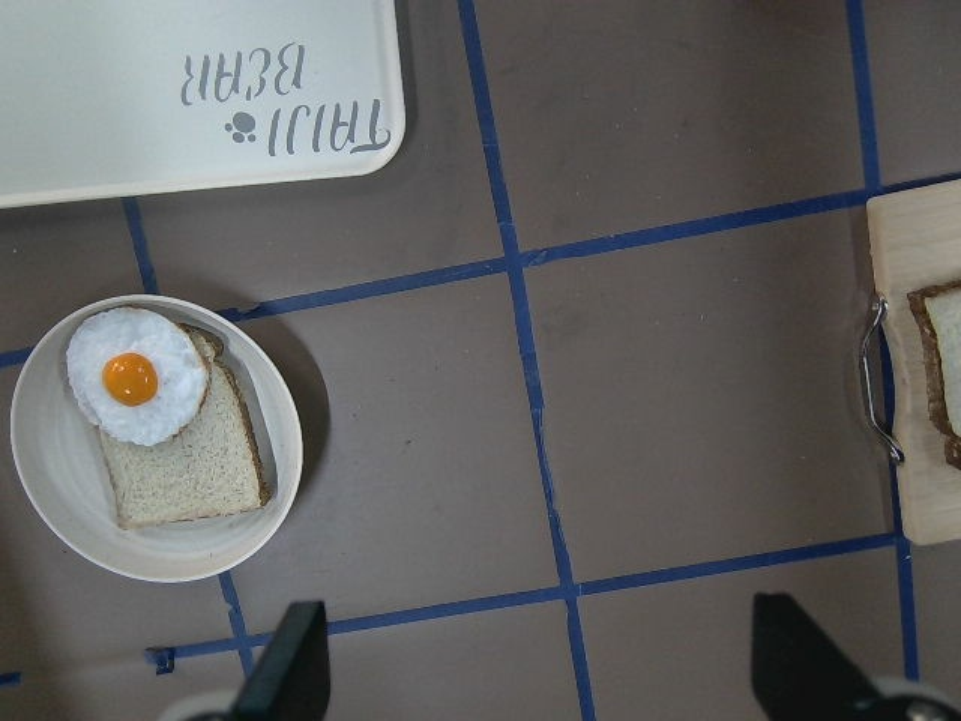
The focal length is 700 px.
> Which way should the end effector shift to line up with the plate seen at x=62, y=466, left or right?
Left.
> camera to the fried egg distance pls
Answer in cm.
45.3 centimeters.
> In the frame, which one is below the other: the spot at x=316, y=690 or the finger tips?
The spot at x=316, y=690.
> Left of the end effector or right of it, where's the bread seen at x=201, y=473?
Left.
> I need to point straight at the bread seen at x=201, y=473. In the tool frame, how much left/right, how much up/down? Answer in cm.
20.5 centimeters to the left, 5.5 centimeters down.
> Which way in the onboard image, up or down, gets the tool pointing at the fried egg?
Up.
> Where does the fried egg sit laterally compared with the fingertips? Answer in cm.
23.8 centimeters to the left.
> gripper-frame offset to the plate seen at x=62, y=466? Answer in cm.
30.7 centimeters to the left, 5.2 centimeters down, 32.2 centimeters forward.
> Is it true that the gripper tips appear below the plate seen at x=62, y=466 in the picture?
Yes.
